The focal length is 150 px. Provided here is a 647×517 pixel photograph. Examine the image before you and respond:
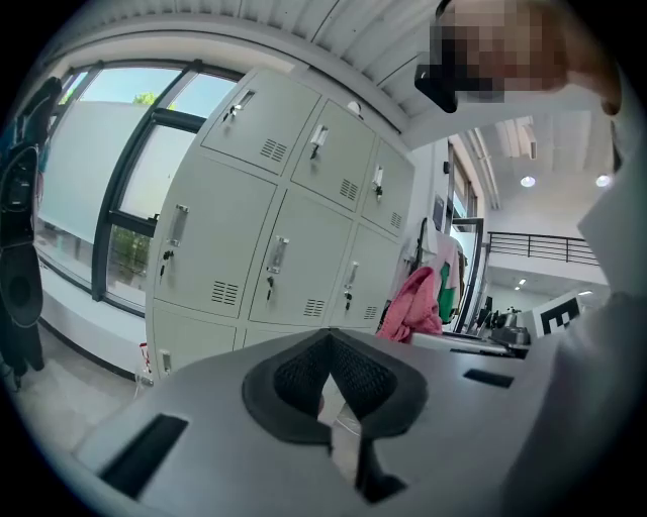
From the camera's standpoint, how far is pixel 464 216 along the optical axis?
9.984 ft

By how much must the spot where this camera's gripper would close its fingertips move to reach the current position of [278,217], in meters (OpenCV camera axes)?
(-0.145, -0.168, 0.319)

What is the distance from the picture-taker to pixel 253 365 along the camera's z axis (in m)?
0.062

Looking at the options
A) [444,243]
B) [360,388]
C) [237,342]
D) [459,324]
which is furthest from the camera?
[459,324]

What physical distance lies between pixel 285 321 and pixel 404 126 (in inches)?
74.59

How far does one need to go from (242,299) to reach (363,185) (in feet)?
1.921

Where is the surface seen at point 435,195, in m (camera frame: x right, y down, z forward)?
(1.418, -0.794, 1.646)

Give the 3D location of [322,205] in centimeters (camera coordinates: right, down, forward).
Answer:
(-0.8, -17.0, 49.1)

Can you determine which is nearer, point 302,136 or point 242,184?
point 242,184

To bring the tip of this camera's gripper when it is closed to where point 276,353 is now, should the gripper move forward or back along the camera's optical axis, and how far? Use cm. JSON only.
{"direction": "back", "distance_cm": 3.7}

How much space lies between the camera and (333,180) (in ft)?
1.631

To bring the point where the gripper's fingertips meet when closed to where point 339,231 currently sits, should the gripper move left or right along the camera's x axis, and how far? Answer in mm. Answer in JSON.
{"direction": "right", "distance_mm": 40}

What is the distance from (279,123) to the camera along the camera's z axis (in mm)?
386

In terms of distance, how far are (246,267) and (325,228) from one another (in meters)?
0.274

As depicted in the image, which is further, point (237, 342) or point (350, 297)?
point (350, 297)

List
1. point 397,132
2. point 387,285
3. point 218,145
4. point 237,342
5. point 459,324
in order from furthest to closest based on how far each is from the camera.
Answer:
point 459,324 > point 397,132 > point 387,285 > point 237,342 > point 218,145

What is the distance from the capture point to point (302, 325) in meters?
0.502

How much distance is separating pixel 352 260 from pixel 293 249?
229 mm

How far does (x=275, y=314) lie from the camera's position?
0.453m

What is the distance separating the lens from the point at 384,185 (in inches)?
24.19

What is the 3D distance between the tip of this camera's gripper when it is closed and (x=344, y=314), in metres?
0.510

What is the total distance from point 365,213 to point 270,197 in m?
0.358

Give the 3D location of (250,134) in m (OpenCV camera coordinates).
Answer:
(-0.223, -0.363, 0.355)

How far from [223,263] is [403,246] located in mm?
1369

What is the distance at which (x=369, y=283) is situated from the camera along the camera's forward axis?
62.7 centimetres

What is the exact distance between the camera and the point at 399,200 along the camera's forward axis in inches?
26.37
